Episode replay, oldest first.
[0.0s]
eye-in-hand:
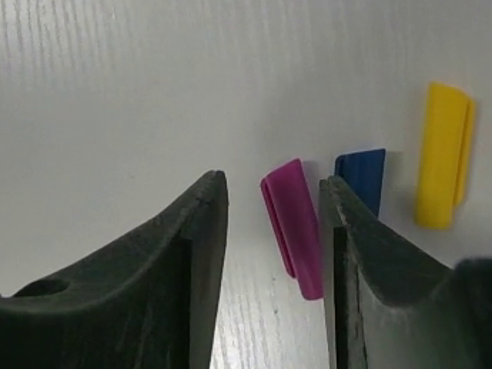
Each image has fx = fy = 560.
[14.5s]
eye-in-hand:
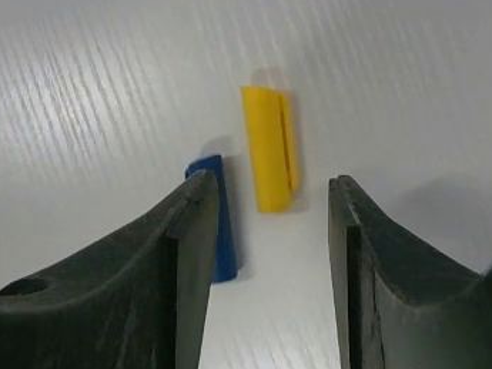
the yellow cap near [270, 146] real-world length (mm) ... 40
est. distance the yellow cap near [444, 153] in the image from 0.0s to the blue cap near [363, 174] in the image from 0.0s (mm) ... 24
